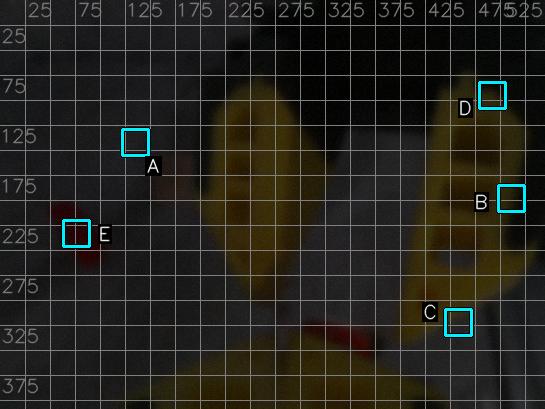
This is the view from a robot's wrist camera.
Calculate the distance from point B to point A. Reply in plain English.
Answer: The distance of point B from point A is about 0.470 metres.
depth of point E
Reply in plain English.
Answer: The range from the camera to point E is 0.351 metres.
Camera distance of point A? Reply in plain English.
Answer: Judging by eye, point A is 0.497 metres from the camera.
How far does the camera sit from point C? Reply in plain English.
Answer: The distance from the camera to point C is 0.292 metres.
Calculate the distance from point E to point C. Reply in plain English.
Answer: Measured point to point, point E and point C are 0.310 metres apart.
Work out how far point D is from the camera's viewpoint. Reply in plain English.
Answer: In this image, the depth of point D is roughly 0.088 metres.
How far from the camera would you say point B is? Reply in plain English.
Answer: The distance between the lens and point B is 0.087 metres.
